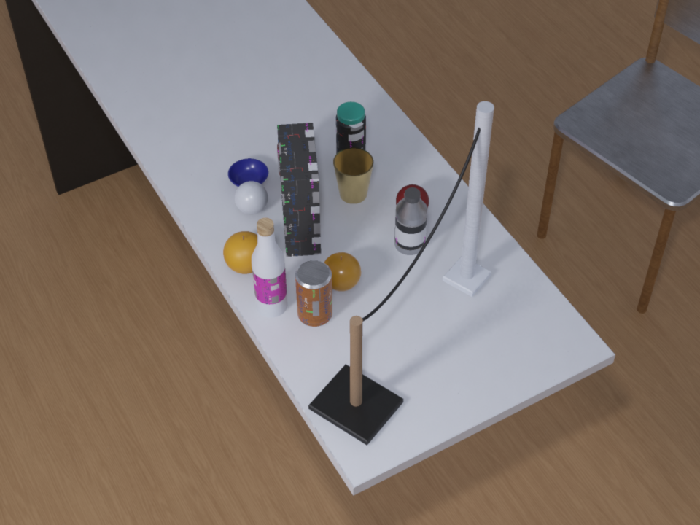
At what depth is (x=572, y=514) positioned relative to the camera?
312.5 cm

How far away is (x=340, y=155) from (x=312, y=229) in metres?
0.198

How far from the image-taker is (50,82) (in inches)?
138.40

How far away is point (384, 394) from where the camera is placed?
2.212m

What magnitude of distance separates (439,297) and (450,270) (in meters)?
0.063

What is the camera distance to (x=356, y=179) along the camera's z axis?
2.458m

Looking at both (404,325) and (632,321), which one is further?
(632,321)

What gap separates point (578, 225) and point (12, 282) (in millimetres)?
1679

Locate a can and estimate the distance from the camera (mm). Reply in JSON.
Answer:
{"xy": [313, 293], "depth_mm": 2245}

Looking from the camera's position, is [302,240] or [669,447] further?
[669,447]

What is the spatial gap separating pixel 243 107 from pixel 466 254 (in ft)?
2.202

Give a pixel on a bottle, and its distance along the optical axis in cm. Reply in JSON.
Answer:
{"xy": [269, 272], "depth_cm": 223.9}

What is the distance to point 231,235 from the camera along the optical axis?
2.386m

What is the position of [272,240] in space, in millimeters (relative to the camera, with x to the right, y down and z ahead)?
(-137, -38, 2203)

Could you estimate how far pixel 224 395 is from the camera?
11.011 ft

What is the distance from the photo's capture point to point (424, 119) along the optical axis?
4042mm

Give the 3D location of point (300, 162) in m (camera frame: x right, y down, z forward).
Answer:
(-0.091, -0.184, 2.301)

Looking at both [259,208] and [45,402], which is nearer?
[259,208]

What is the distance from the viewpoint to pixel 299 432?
328.2cm
